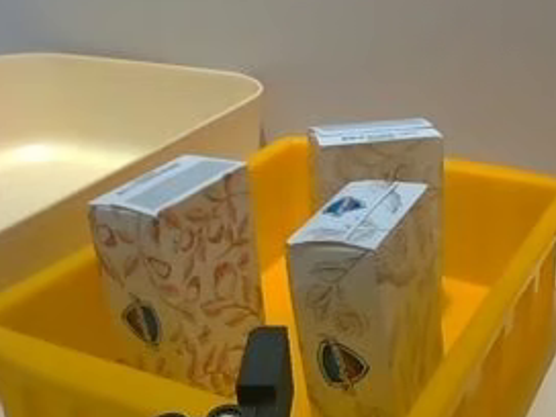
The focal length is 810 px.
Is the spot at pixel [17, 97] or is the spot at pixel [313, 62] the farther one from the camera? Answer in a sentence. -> I'd go with the spot at pixel [17, 97].
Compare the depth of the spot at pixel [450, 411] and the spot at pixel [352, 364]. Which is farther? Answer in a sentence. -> The spot at pixel [352, 364] is further away.
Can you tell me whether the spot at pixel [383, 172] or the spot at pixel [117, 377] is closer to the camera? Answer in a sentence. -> That's the spot at pixel [117, 377].
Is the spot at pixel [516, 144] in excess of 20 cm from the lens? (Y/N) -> Y
